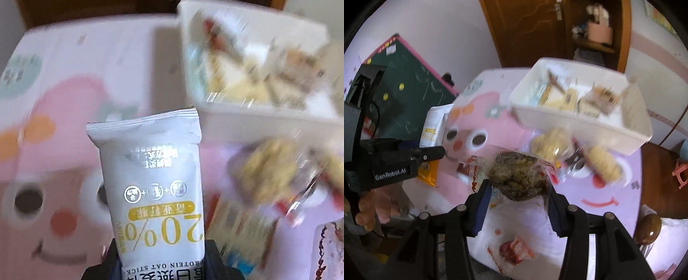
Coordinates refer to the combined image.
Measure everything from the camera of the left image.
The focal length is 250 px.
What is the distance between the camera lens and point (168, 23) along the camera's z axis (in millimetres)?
487

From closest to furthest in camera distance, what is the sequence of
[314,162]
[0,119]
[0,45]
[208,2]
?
[314,162] < [0,119] < [208,2] < [0,45]

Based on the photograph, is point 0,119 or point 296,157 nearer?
point 296,157

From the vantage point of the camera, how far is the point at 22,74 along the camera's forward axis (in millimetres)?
397

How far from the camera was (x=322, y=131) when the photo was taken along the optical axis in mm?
287

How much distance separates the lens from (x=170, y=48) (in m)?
0.438

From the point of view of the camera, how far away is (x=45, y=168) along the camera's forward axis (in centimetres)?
29.7

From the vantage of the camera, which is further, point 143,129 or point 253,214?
point 253,214

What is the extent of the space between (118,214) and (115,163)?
21 millimetres

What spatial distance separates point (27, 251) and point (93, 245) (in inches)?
3.39

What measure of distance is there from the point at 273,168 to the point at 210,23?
0.259 metres

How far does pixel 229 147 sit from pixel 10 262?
31.7cm

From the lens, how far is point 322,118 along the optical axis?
0.855ft

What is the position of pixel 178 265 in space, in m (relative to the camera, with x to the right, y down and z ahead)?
(0.003, 0.053, 0.096)

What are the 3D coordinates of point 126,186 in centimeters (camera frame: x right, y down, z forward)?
(-1.9, 1.9, 10.1)

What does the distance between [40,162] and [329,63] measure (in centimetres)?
53.9

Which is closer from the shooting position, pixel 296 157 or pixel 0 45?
pixel 296 157

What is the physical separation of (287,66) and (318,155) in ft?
0.537

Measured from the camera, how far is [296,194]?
0.940 ft

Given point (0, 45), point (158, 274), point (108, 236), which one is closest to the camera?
point (158, 274)

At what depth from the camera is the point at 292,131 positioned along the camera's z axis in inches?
11.41

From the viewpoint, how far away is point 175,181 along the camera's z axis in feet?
0.341

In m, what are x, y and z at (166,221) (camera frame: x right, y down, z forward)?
(-0.002, 0.034, 0.100)
